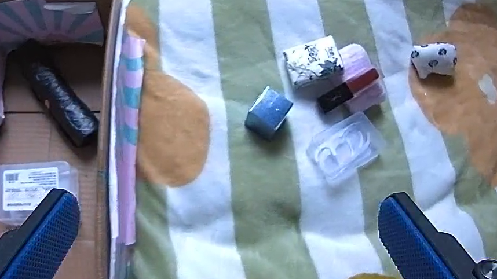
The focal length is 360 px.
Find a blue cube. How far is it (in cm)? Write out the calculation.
Location: (269, 113)
Edge pixels: (255, 134), (280, 93)
Size in pixels = sqrt((280 - 255)^2 + (134 - 93)^2) = 48 px
Real size: about 5.3 cm
Distance = focal length * real size / size in pixels = 360 * 5.3 / 48 = 39.8 cm
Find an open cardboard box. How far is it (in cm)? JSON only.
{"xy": [110, 109], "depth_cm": 29.9}
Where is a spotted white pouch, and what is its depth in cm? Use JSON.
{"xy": [435, 58], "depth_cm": 44.2}
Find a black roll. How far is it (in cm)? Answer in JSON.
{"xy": [58, 102], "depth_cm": 36.4}
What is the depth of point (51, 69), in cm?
37.8
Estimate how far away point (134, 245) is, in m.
0.330
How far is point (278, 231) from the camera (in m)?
0.365
